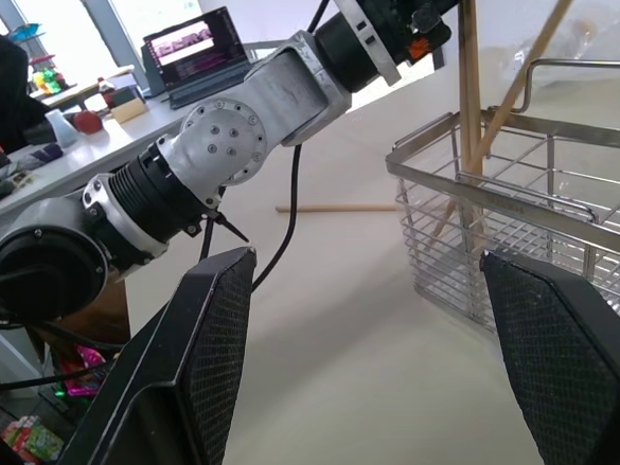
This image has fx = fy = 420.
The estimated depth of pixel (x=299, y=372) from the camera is 33.1 centimetres.
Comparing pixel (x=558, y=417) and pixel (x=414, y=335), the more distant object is pixel (x=414, y=335).
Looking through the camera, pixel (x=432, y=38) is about 24.5 centimetres away.
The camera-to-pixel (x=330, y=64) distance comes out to 25.7 centimetres.
